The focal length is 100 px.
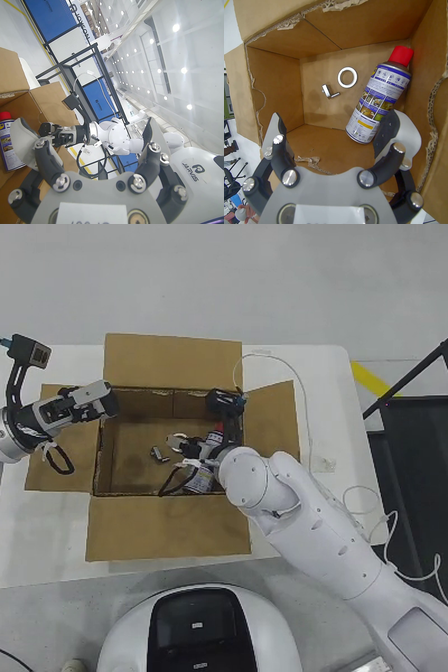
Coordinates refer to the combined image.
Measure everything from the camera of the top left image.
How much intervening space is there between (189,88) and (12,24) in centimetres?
585.4

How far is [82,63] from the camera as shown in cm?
276.6

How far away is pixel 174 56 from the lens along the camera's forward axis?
14.462ft

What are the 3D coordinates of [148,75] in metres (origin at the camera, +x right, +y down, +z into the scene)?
(2.014, -2.021, 5.818)

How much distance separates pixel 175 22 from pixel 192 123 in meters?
4.226

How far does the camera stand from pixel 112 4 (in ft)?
15.134

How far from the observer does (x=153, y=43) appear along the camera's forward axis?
4783 mm

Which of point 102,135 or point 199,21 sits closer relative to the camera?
point 102,135

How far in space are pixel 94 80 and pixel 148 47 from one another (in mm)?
3840

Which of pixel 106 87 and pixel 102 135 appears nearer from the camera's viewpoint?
pixel 102 135

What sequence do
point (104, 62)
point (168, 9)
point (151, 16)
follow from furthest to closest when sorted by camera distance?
point (151, 16), point (168, 9), point (104, 62)

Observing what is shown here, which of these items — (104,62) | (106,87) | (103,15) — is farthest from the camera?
(103,15)

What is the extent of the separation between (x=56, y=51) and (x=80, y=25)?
2.976 ft

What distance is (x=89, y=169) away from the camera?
6.617 feet

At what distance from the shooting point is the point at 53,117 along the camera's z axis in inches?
14.35

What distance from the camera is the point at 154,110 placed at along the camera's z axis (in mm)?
6584

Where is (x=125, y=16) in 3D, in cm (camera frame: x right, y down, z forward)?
(64.1, -441.6, 461.0)

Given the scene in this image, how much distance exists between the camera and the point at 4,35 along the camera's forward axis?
1196mm

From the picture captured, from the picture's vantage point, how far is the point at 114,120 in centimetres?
36.1

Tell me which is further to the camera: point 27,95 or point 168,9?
point 168,9

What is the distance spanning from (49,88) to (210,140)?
6262 millimetres

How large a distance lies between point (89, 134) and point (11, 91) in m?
0.242

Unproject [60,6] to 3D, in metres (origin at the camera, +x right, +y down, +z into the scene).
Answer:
(-1.219, -2.580, 2.202)
